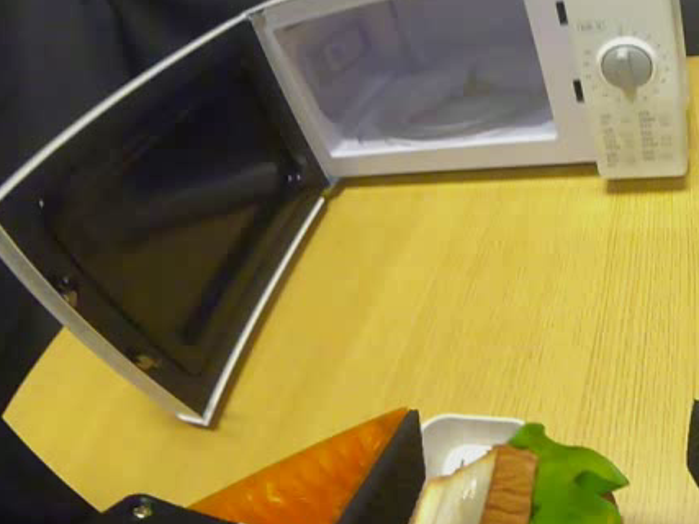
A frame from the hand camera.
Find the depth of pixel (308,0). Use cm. Approx. 42.7 cm
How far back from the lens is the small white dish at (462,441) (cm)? Approx. 27.5 cm
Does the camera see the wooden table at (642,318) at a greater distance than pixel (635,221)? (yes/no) No
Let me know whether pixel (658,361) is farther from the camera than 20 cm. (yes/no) Yes
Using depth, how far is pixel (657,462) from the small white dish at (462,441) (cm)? Approx. 11.0 cm
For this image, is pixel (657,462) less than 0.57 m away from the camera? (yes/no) Yes
